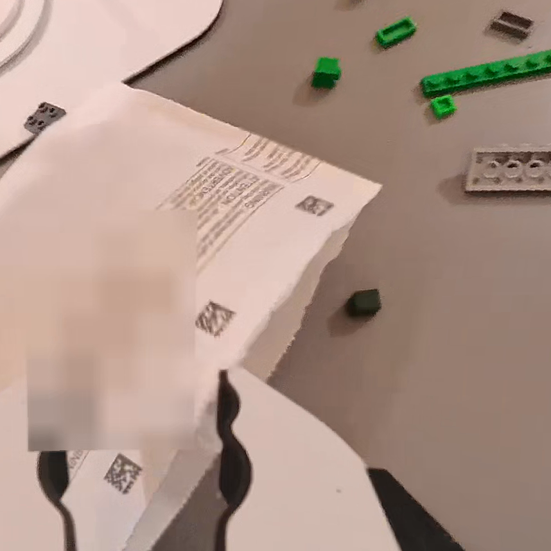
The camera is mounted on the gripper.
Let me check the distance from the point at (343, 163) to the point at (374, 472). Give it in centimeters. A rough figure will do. 18 centimeters
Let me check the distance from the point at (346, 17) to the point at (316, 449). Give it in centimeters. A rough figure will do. 24 centimeters
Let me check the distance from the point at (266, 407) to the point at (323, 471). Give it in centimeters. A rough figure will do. 2 centimeters
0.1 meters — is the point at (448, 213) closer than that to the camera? No
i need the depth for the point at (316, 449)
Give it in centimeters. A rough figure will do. 10 centimeters
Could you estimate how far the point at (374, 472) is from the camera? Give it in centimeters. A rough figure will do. 9 centimeters
